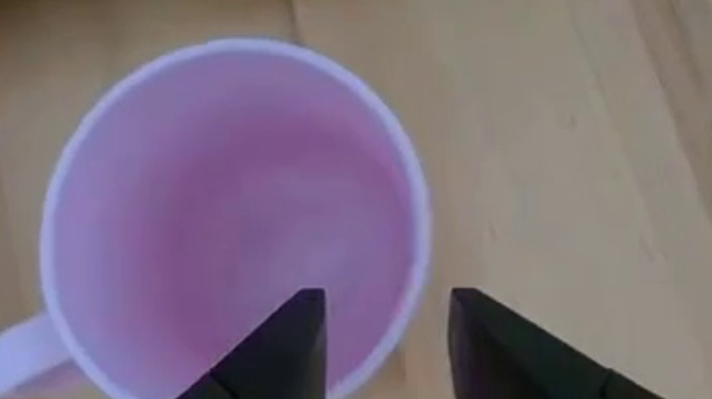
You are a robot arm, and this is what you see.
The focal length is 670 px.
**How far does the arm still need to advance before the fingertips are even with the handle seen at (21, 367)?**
roughly 0.038m

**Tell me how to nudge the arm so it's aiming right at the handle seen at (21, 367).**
left by 0.085m, then down by 0.037m

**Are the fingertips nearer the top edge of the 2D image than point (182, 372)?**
yes

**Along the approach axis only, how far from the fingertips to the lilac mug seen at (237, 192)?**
roughly 0.106m

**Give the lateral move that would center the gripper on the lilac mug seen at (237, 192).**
left by 0.041m

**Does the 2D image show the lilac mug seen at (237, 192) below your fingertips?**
no

